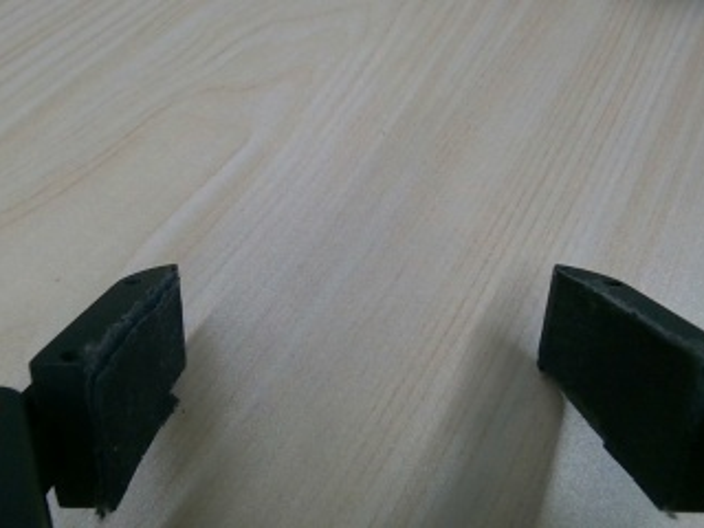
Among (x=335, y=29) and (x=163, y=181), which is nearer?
(x=163, y=181)

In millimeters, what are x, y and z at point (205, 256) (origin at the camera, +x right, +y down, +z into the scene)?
(-36, -2, 115)

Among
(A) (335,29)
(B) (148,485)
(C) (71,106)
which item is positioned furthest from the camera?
(A) (335,29)

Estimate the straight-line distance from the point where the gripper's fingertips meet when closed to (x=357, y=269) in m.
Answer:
0.007

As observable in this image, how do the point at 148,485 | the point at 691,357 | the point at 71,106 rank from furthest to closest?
the point at 71,106
the point at 148,485
the point at 691,357

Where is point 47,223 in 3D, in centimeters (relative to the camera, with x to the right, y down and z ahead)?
(-7.8, -1.0, 11.6)

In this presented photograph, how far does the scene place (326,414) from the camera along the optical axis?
0.10 metres

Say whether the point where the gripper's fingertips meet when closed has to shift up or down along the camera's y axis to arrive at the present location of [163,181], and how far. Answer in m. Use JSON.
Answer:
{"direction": "up", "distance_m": 0.030}

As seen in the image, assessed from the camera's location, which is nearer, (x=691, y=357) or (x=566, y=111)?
(x=691, y=357)

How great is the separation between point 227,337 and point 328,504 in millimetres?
41

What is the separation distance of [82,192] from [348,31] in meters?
0.10

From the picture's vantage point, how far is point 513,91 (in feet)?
0.49

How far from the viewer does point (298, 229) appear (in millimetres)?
120

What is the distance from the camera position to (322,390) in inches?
4.02

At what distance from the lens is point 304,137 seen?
0.442ft

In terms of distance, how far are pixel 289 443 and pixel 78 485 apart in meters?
0.04

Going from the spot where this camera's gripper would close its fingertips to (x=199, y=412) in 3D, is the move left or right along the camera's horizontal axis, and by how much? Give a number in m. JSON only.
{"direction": "left", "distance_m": 0.034}

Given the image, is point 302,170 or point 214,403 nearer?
point 214,403

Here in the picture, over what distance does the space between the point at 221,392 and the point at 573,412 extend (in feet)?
0.24

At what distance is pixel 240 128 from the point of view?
0.442ft

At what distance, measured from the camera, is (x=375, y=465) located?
9.6 centimetres

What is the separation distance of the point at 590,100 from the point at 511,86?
2.4cm

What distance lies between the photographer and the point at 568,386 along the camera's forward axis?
0.305 feet

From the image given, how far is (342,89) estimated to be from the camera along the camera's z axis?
145mm

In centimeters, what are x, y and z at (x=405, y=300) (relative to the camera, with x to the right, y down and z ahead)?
(1.2, 0.9, 11.3)

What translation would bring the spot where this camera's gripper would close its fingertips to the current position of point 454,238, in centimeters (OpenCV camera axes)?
(2.3, -1.4, 0.8)

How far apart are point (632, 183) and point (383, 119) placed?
0.07 metres
